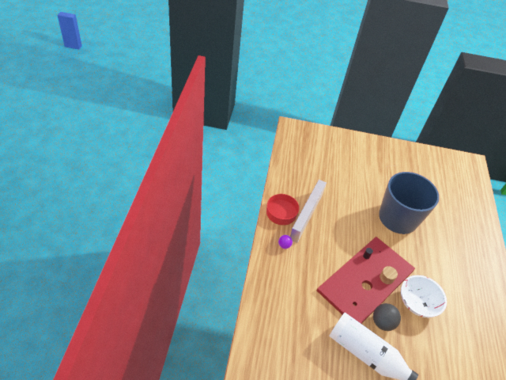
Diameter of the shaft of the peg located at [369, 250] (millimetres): 17 millimeters
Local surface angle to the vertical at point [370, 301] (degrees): 90 degrees
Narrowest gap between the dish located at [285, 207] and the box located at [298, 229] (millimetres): 8 millimeters
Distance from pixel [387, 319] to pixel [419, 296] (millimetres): 138 millimeters
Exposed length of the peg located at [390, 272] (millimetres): 23 millimeters
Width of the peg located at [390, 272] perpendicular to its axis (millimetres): 33 millimeters
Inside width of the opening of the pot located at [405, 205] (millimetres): 114 millimeters
